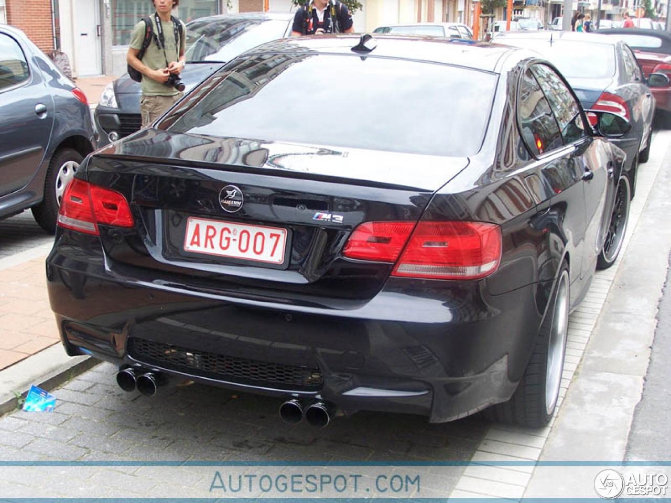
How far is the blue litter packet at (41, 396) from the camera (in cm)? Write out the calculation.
Opposite edges: (24, 399), (55, 399)
Real span ≈ 14.0 cm
Span in the image = 55 − 24 = 31 px
Focal length ≈ 930 px
Depth = focal length × real span ÷ span in the image = 930 × 14.0 ÷ 31 = 420.0 cm
